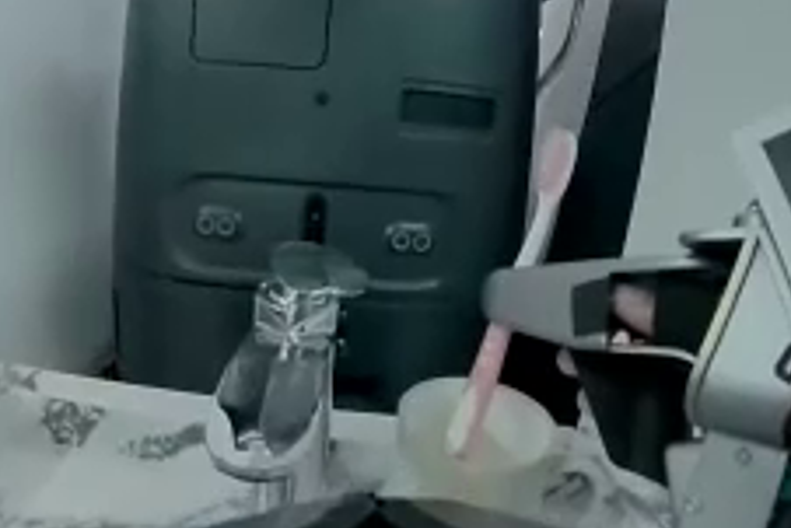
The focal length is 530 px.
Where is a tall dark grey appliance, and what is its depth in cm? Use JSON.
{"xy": [330, 113], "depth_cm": 59.3}
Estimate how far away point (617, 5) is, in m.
0.764
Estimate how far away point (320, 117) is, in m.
0.594
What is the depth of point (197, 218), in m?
0.626
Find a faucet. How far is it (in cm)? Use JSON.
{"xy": [281, 365], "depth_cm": 21.3}
